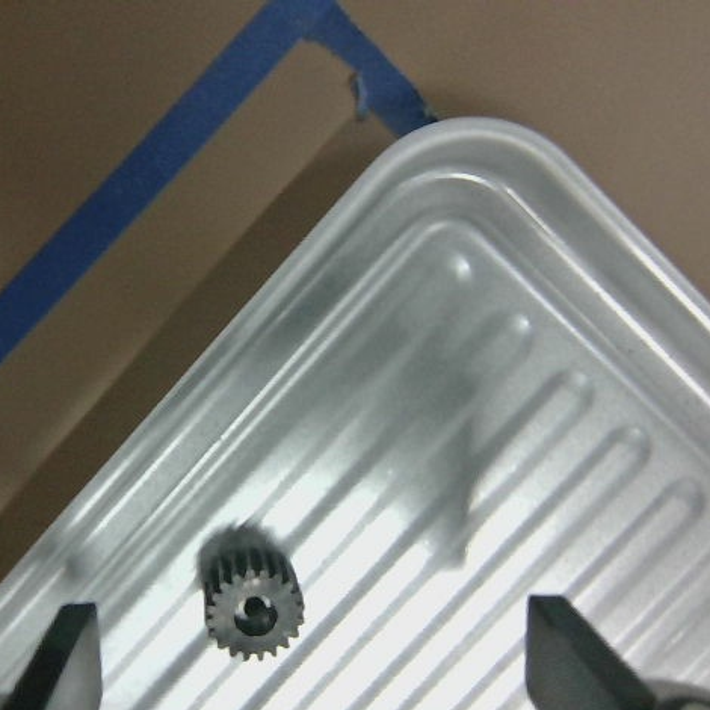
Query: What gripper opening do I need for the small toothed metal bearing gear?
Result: 2.0 centimeters
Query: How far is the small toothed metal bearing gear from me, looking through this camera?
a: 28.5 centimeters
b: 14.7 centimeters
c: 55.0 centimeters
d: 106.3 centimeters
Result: b: 14.7 centimeters
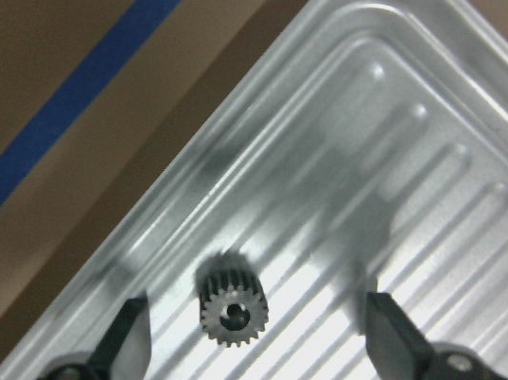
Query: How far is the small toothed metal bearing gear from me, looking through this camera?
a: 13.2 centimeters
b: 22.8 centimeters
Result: a: 13.2 centimeters
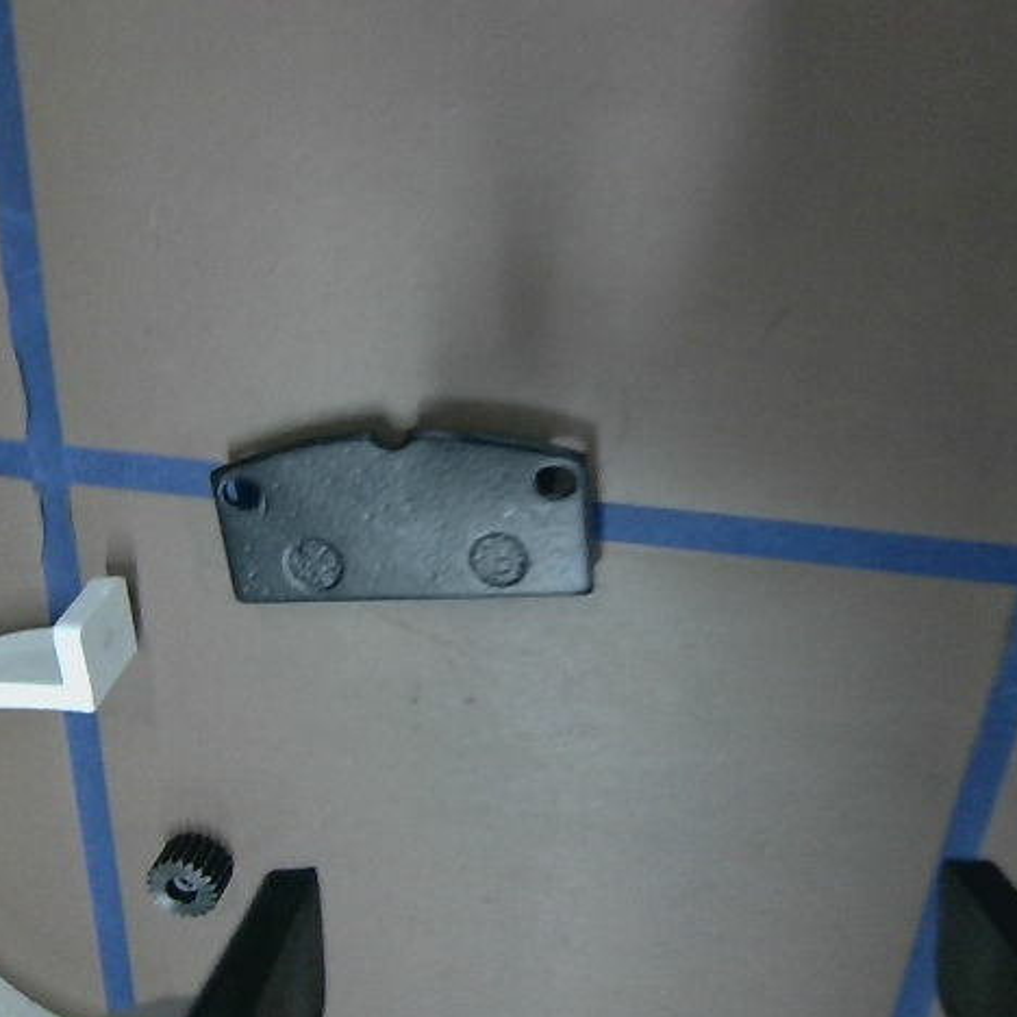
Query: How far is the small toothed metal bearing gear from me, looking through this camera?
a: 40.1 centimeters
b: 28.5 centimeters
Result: b: 28.5 centimeters
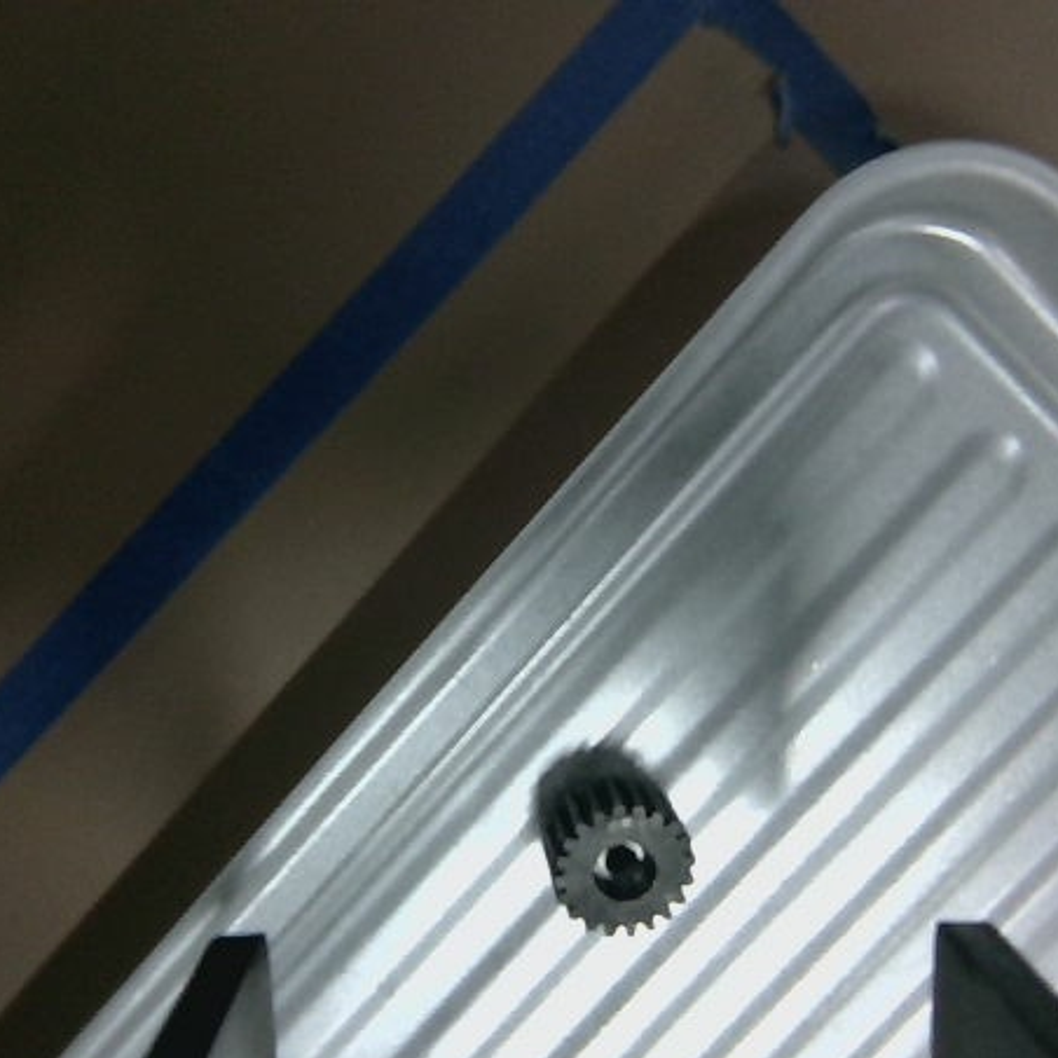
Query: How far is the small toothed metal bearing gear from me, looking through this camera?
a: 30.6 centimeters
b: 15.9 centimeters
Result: b: 15.9 centimeters
